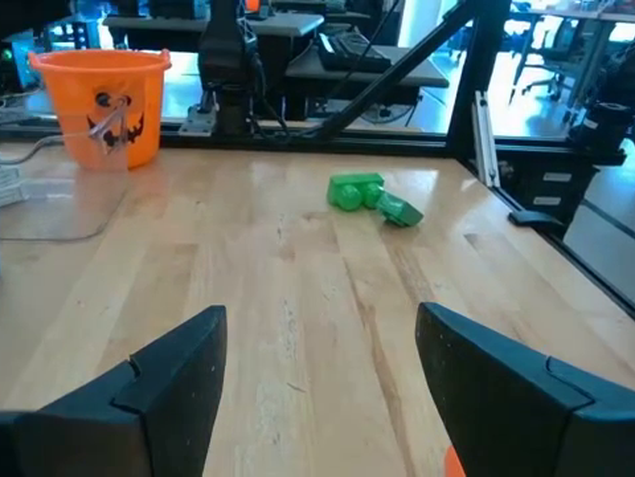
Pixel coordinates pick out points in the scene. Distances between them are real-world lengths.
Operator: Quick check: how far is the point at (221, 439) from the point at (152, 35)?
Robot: 100 cm.
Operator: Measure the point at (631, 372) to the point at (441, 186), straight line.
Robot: 33 cm.
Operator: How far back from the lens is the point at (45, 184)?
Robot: 49 cm.
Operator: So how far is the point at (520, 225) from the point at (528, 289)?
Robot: 14 cm.
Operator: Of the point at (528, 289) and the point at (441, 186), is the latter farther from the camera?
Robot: Yes.
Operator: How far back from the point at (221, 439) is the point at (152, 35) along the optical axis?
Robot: 73 cm.
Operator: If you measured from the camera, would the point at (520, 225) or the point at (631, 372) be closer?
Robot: The point at (631, 372).
